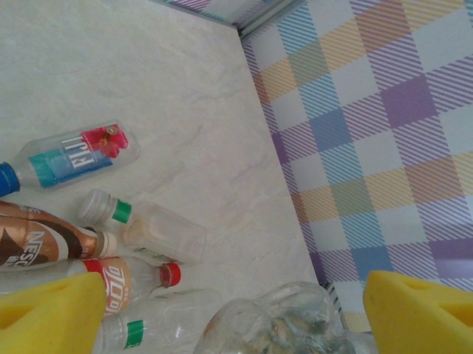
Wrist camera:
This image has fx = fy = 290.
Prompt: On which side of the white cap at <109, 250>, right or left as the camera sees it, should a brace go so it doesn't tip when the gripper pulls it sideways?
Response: Right

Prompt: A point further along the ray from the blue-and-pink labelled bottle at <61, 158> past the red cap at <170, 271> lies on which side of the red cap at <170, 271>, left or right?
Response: Right

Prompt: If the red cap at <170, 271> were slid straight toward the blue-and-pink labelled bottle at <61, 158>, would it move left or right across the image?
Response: Left

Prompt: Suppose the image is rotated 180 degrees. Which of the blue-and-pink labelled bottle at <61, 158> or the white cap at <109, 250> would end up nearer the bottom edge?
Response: The blue-and-pink labelled bottle

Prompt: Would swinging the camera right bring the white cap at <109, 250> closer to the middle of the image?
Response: No

